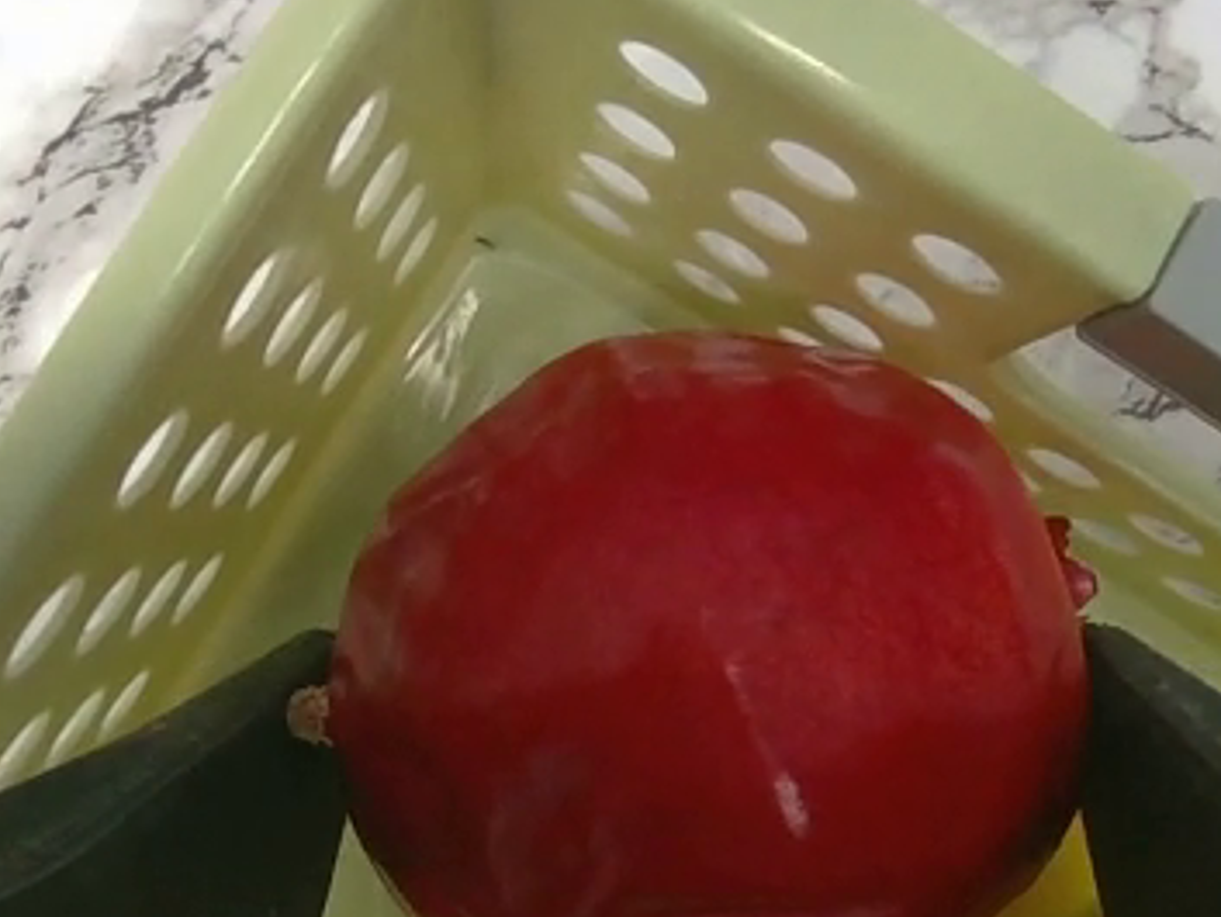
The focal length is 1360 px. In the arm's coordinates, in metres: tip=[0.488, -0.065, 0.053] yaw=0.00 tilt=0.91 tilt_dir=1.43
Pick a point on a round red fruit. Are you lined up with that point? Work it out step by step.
Round red fruit: at (710, 686)
Going straight down, the gripper lands at: (714, 664)
Offset right in the picture ≈ -0.006 m
Offset up in the picture ≈ 0.003 m
Picture right, in the arm's axes = (cos(yaw), sin(yaw)) = (cos(0.00), sin(0.00)) = (1.000, 0.000)
Picture up, in the arm's axes = (-sin(yaw), cos(yaw)) = (0.000, 1.000)
Move = offset right × picture right + offset up × picture up = -0.006 × (1.000, 0.000) + 0.003 × (0.000, 1.000) = (-0.006, 0.003) m
Target = tip + move = (0.488, -0.065) + (-0.006, 0.003) = (0.482, -0.062) m
Length of the move = √((-0.006)² + 0.003²) = 0.007 m
Lined up (within 0.02 m)? 0.007 < 0.02, so yes
